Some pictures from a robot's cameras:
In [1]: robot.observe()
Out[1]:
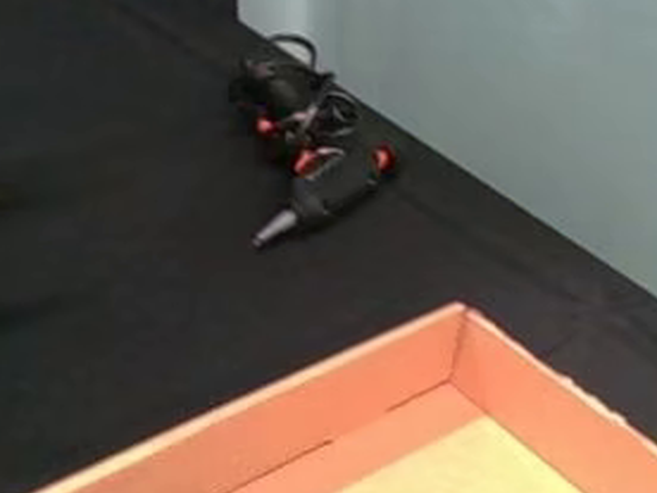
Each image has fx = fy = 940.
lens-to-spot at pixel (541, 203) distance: 0.905 m
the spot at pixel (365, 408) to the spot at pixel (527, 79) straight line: 0.581 m
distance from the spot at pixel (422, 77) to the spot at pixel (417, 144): 0.437 m
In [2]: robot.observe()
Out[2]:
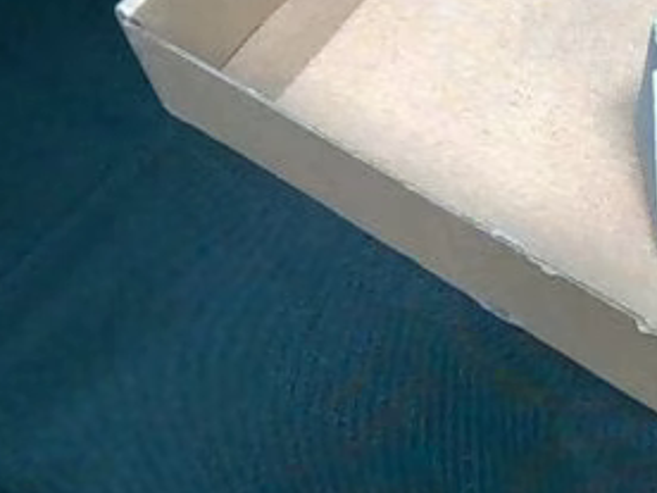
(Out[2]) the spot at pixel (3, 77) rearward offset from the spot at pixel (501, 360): 0.069 m
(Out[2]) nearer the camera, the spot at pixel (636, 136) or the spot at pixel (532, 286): The spot at pixel (532, 286)
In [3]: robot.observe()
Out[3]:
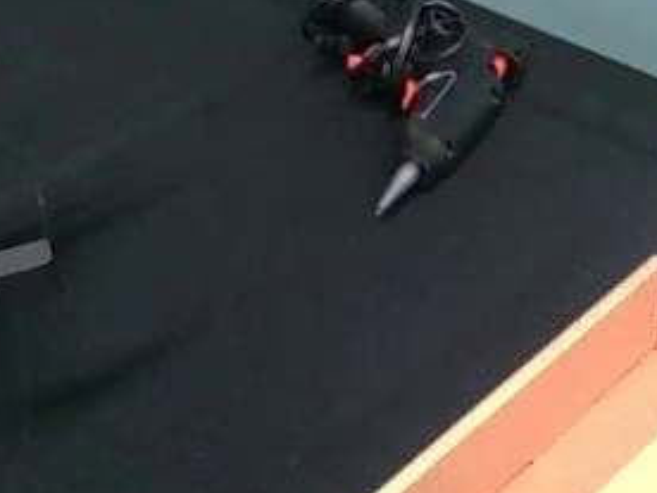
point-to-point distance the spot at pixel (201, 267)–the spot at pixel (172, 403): 0.072 m
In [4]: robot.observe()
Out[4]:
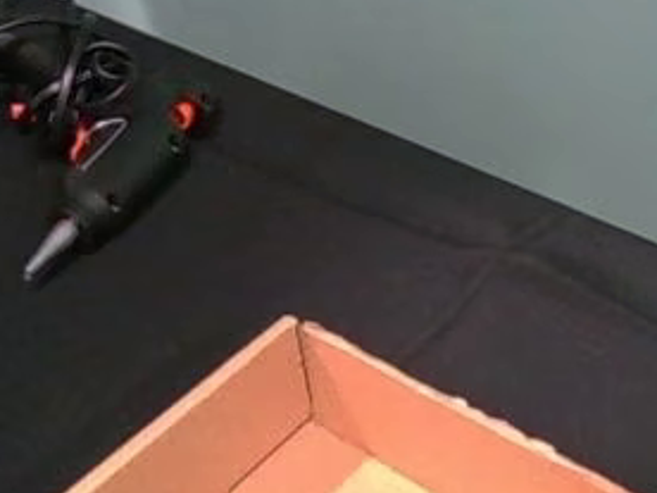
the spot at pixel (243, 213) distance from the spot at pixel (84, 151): 0.067 m
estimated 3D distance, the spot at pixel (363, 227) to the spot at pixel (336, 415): 0.103 m
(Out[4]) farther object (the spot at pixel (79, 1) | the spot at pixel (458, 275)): The spot at pixel (79, 1)
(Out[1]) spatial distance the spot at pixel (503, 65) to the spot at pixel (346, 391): 0.612 m
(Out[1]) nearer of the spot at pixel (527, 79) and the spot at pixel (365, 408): The spot at pixel (365, 408)
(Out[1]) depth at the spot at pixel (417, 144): 0.584 m
